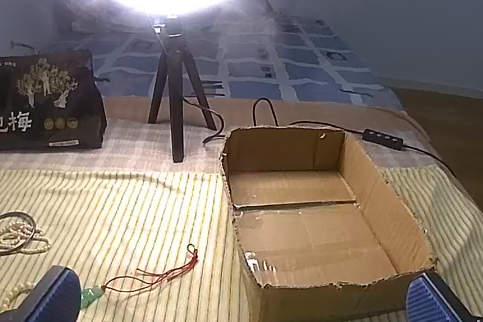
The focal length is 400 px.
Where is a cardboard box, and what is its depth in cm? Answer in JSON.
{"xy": [332, 245], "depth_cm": 41.2}
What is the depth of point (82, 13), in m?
1.208
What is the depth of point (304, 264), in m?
0.385
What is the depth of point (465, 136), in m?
1.506
